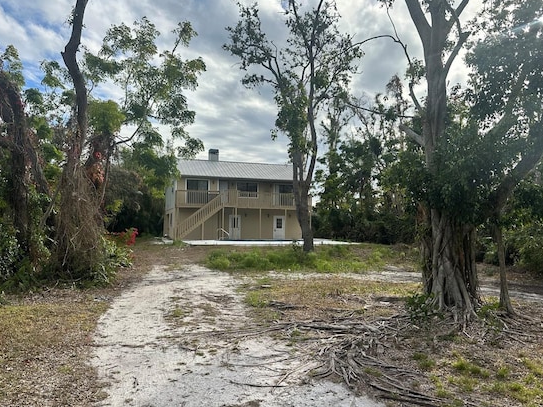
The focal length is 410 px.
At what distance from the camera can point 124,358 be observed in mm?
4485

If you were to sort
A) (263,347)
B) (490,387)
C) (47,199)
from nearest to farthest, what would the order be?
1. (490,387)
2. (263,347)
3. (47,199)

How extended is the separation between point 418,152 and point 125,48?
1090cm

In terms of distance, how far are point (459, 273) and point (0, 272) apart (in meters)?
8.60

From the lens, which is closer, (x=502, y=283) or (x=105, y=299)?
(x=502, y=283)

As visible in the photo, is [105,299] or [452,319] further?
[105,299]

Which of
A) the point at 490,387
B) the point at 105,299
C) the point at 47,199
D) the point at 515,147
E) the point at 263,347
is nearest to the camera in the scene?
the point at 490,387

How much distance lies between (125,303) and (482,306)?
6.09 m

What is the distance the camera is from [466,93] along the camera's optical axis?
6829 mm

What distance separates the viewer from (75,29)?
993 centimetres

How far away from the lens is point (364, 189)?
2861cm

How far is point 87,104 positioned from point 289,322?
27.9ft

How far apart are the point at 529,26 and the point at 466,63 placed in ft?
3.14

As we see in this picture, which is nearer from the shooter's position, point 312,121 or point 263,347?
point 263,347

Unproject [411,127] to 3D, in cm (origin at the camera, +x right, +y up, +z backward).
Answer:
(319, 173, -939)

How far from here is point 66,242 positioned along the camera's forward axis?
9.29 metres

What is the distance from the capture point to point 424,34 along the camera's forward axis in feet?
24.0

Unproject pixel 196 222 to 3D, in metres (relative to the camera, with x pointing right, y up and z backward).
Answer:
(-4.47, -1.13, -24.50)

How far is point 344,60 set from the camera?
47.4 ft

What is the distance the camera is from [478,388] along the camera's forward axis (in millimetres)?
3709

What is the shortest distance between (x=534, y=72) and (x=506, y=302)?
11.6 feet

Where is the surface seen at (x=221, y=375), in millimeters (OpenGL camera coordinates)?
(-482, -1656, -3978)

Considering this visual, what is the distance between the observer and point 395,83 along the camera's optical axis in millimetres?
25734
